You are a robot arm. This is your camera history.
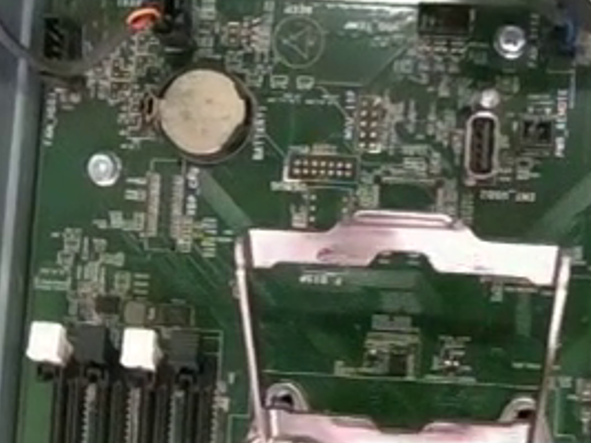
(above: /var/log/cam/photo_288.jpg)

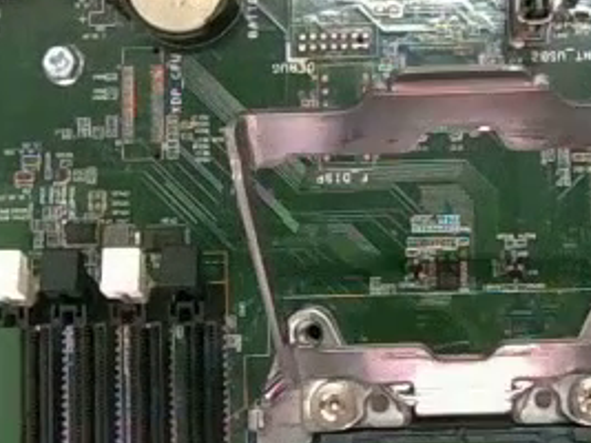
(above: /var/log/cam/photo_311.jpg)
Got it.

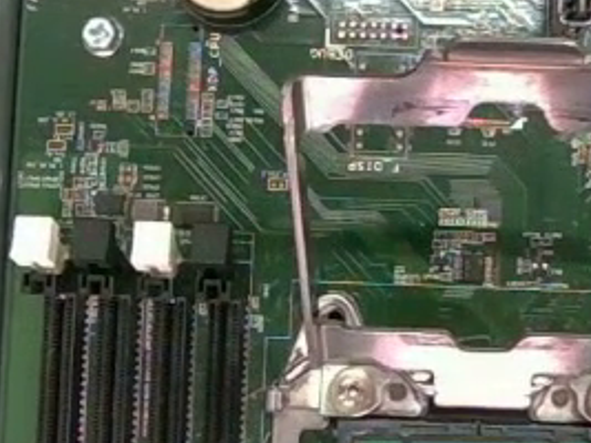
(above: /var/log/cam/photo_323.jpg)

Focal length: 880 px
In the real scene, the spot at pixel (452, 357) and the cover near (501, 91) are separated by 50 millimetres, point to point.
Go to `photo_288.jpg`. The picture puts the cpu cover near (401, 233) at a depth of 202 millimetres.
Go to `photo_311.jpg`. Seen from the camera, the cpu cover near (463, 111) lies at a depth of 163 millimetres.
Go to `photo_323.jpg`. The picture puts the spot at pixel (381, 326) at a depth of 164 millimetres.
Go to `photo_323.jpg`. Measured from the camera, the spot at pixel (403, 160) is 165 millimetres away.
